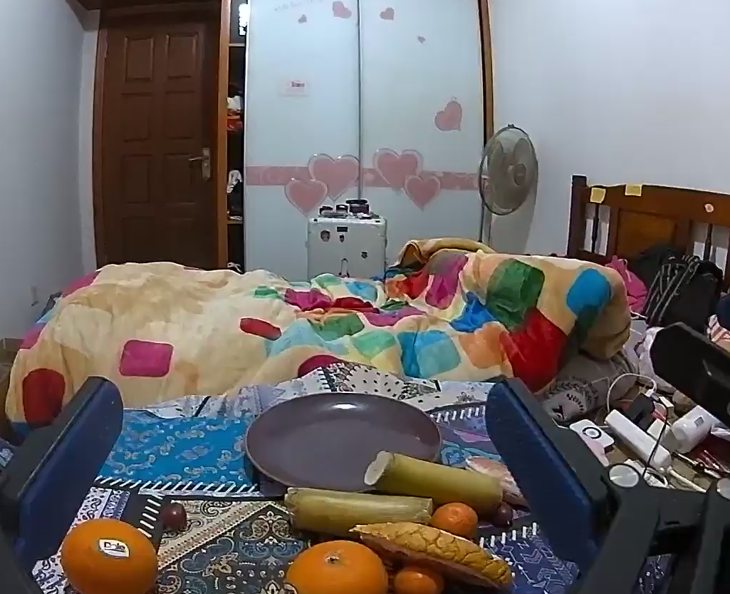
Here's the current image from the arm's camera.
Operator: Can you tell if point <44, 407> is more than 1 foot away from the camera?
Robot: yes
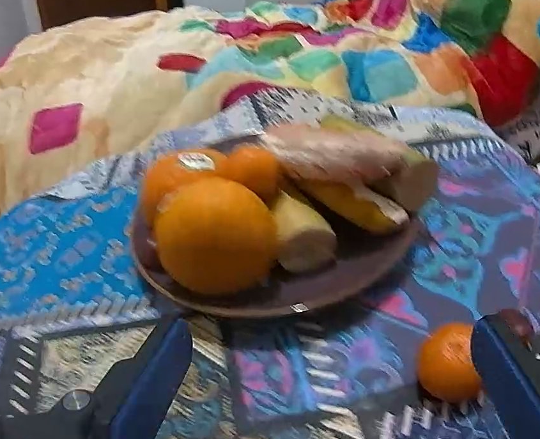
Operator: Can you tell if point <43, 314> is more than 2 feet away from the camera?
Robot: no
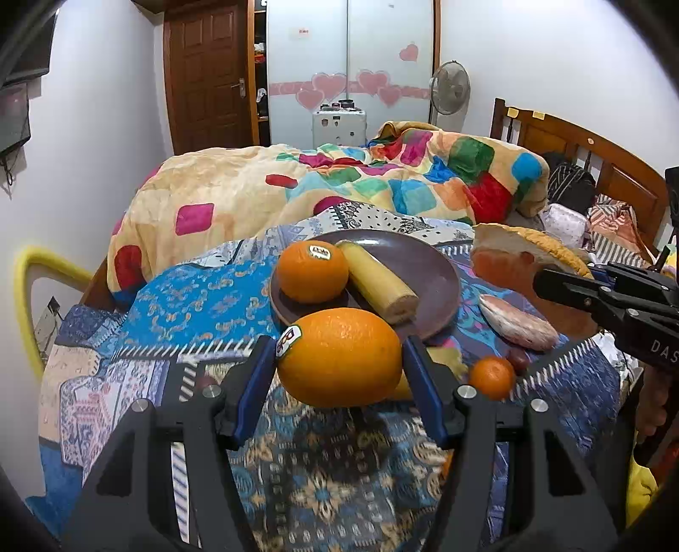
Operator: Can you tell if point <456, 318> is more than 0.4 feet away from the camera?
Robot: yes
